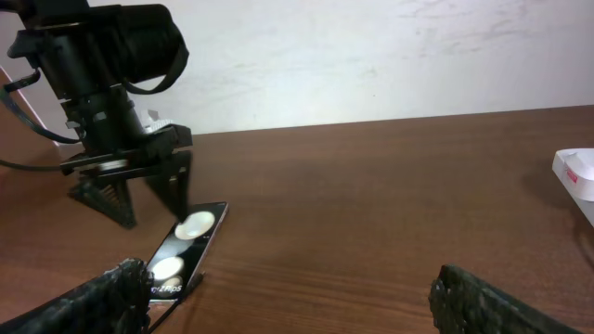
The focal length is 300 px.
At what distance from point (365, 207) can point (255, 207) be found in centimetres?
15.4

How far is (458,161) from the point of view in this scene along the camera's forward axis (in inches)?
16.82

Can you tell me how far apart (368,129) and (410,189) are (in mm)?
210

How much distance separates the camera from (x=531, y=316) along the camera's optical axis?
0.062 metres

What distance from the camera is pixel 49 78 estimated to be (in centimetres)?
26.1

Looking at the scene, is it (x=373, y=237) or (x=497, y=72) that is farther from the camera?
(x=497, y=72)

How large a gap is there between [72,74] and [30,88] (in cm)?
82.9

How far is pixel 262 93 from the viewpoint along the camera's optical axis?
64.9 cm

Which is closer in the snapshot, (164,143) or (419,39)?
(164,143)

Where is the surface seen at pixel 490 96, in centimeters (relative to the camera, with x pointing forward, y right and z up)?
(52.6, 34.5, 12.3)

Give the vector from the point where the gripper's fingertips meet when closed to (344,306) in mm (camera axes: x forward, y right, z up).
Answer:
(175, 46, -92)

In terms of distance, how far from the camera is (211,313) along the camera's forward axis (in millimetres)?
294

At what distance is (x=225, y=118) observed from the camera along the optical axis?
2.329 ft

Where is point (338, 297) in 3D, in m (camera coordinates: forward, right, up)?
(0.280, 0.041, -0.123)

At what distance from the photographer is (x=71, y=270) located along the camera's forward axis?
396mm

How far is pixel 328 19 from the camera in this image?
0.537 metres

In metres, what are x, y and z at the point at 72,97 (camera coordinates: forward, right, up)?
(0.265, -0.197, 0.061)

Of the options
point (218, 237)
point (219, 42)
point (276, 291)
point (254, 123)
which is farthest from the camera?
point (254, 123)

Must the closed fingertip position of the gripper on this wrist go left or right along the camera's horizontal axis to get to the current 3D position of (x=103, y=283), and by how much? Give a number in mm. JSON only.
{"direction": "left", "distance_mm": 47}

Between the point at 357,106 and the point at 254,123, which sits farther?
the point at 254,123

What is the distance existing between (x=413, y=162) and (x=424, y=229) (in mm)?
145

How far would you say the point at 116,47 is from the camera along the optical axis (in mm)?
283

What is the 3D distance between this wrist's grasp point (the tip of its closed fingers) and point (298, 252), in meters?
0.254

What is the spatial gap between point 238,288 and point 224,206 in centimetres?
15.6

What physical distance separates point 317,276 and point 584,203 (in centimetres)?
27.5

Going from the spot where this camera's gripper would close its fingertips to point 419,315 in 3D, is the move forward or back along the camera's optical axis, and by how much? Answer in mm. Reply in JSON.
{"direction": "forward", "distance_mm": 154}

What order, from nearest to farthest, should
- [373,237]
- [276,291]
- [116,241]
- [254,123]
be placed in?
1. [276,291]
2. [373,237]
3. [116,241]
4. [254,123]
